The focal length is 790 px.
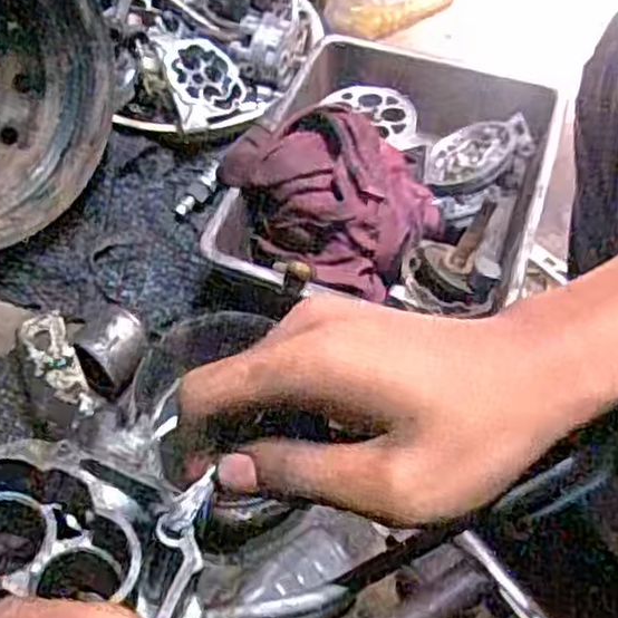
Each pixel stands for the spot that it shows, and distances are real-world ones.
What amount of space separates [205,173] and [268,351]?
708 mm

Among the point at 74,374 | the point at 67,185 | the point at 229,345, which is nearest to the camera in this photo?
the point at 74,374

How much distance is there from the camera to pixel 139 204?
93.3cm

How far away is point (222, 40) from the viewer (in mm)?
1021

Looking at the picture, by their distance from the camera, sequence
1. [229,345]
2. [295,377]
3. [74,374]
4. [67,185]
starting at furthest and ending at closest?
[67,185] > [229,345] > [74,374] > [295,377]

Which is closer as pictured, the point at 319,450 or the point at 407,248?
the point at 319,450

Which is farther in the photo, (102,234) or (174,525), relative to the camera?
(102,234)

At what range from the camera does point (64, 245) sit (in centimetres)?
90.6

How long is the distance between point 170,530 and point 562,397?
0.139m

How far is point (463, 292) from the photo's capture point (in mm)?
800

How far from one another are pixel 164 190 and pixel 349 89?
0.252 metres

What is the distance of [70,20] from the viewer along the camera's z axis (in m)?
0.850

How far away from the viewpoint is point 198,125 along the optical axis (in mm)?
949

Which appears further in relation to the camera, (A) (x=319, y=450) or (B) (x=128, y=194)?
(B) (x=128, y=194)

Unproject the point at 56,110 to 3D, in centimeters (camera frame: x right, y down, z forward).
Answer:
(-29.1, -22.7, 87.3)

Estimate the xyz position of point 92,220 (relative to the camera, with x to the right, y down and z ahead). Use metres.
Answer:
(-0.261, -0.106, 0.927)

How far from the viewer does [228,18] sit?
3.412 feet

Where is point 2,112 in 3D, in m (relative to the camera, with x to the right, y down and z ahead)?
(-0.364, -0.233, 0.896)

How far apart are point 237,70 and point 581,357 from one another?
30.42 inches

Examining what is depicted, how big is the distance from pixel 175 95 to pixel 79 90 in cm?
12.1

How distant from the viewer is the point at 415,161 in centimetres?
86.8

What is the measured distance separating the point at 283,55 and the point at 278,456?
807 mm

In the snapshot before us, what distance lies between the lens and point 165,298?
2.838 ft
